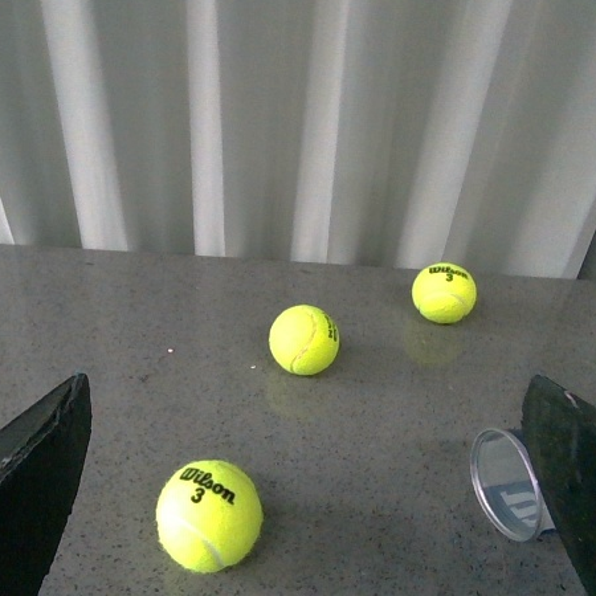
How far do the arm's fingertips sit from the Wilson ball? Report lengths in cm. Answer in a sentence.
From the fingertips, the distance to the Wilson ball comes to 25.0 centimeters.
